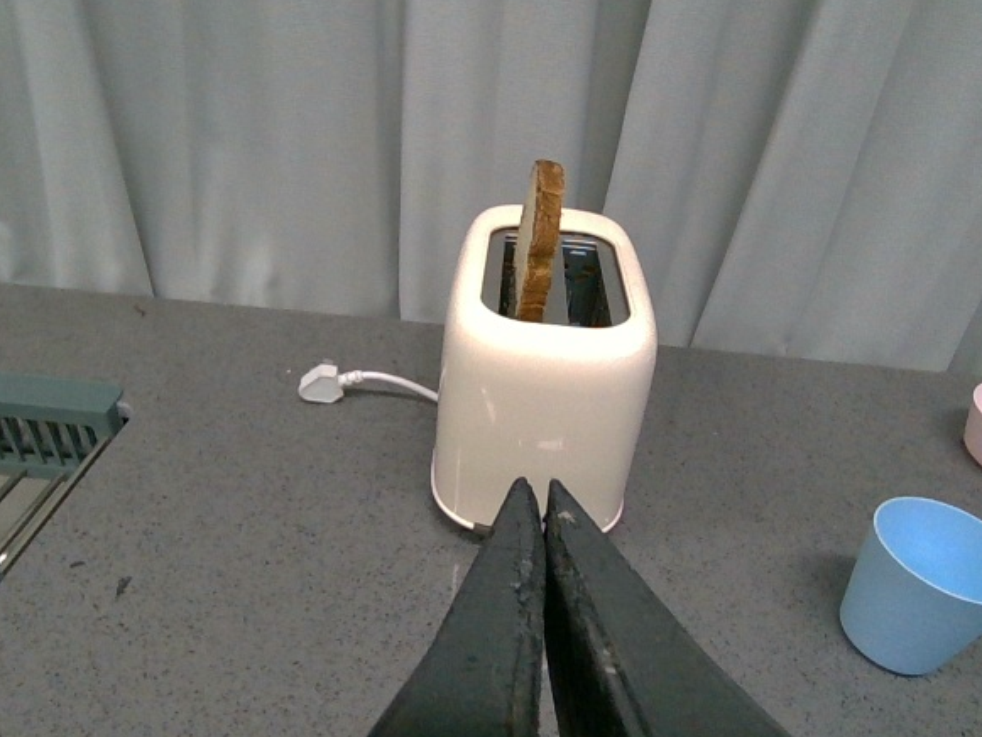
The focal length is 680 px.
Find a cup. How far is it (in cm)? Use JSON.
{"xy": [927, 590], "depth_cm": 35.4}
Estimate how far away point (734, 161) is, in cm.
60.6
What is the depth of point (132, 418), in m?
0.567
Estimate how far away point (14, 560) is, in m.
0.448
